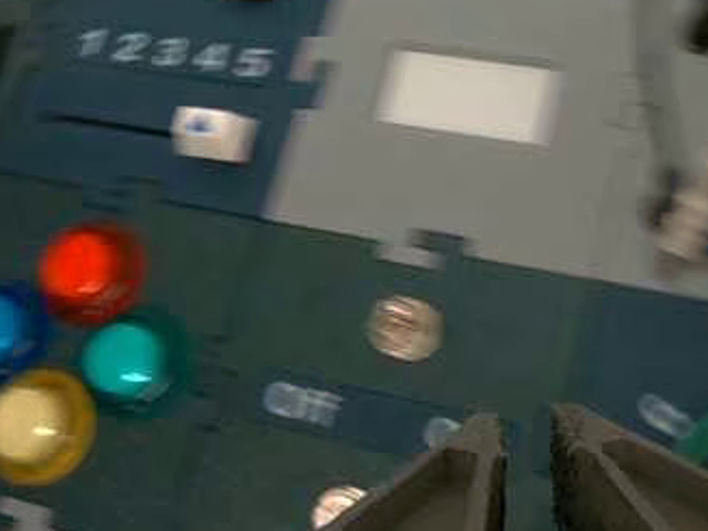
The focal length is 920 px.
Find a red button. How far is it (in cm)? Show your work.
Position in the image: (94, 252)
Edges: (37, 274), (141, 274)
Size in pixels = 141 - 37 = 104 px
Physical size ≈ 3.0 cm
Distance = focal length * physical size / size in pixels = 920 * 3.0 / 104 = 26.5 cm
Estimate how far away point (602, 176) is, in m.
0.259
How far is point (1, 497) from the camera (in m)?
0.261
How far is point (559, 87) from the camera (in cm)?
27.0
